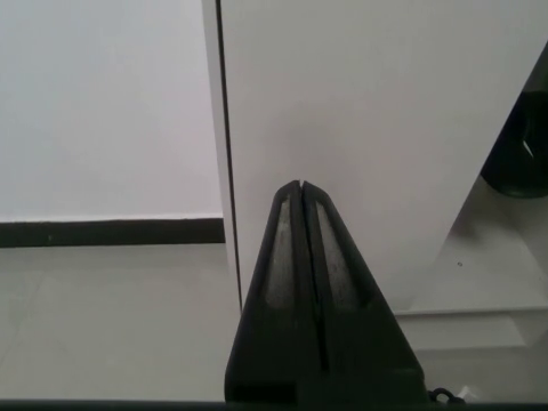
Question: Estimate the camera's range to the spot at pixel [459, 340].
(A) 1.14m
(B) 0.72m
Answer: B

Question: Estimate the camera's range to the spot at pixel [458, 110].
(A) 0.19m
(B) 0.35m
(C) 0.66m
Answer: B

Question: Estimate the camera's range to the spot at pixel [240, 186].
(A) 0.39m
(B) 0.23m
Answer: A

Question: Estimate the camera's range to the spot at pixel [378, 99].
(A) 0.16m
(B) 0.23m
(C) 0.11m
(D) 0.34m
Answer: D

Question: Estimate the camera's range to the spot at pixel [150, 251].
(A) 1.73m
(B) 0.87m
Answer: B

